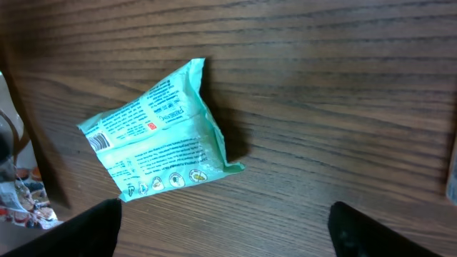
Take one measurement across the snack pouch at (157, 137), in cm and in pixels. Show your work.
True size ≈ 6.9 cm
Edge pixels: (142, 95), (176, 188)
Size in pixels = √((176 - 142)² + (188 - 95)²) = 99 px
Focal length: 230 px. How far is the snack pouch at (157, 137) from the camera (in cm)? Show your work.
Distance from the camera = focal length · true size / size in pixels = 230 · 6.9 / 99 = 16.0 cm
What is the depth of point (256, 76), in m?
0.143
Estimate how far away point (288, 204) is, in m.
0.170
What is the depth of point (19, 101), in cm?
22.2
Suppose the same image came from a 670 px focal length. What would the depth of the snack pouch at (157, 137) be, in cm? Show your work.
Distance from the camera = focal length · true size / size in pixels = 670 · 6.9 / 99 = 46.7 cm
